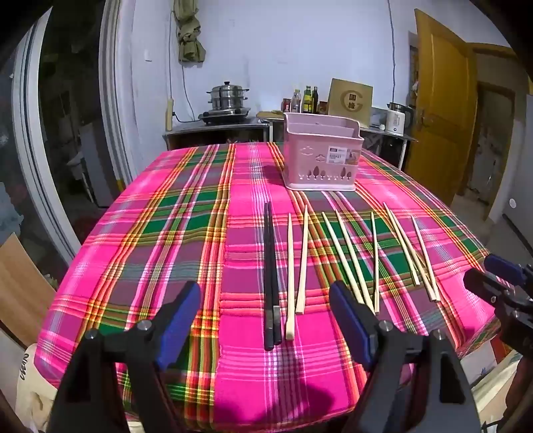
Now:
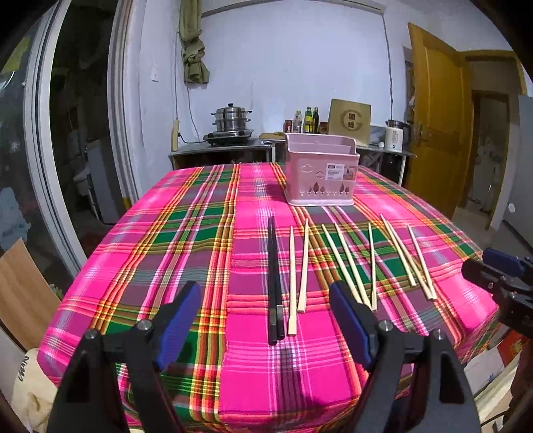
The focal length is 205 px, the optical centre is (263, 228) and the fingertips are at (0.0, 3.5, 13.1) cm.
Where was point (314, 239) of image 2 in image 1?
[314, 229]
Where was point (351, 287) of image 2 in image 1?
[353, 285]
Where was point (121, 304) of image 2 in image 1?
[110, 303]
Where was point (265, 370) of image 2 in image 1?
[261, 378]
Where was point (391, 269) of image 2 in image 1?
[395, 265]
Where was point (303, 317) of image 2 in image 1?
[302, 320]
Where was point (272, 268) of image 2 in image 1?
[269, 262]
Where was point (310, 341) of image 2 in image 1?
[308, 347]
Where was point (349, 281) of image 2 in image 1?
[351, 278]
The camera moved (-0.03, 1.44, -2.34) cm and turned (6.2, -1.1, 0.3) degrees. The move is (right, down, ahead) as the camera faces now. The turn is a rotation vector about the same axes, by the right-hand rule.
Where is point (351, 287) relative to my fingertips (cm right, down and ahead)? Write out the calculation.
Same point in image 1: (353, 285)
Lens distortion: significant, but it mostly cancels in the depth
Without the rotation = (353, 285) rotated by (-6.2, 1.1, -0.3) degrees = (362, 310)
Disparity in y = 310 - 287 = 23 px
Pixels from centre = 310 - 228 = 82 px
Depth = (focal length × move down - pixels from centre × move ahead) / disparity = (205 × 1.44 - 82 × (-2.34)) / 23 = (295.2 - (-191.88)) / 23 = 487.08 / 23 = 21.2 cm
Right of the camera ≈ 10.0 cm
Down from the camera ≈ 6.7 cm
Offset = (right, down, depth) - fingertips = (10.0, 6.7, 21.2) - (0.0, 3.5, 13.1) = (10.0, 3.2, 8.1) cm
Would the fingertips close on that exact spot? no
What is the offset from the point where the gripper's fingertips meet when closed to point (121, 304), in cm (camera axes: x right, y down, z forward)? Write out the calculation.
Same point in image 1: (110, 303)
Lens distortion: too large to triangulate
Depth by eye ≈ 19.0 cm
Right of the camera ≈ -17.1 cm
Down from the camera ≈ 9.1 cm
Offset = (right, down, depth) - fingertips = (-17.1, 9.1, 19.0) - (0.0, 3.5, 13.1) = (-17.1, 5.6, 5.9) cm
Would the fingertips close on that exact spot? no
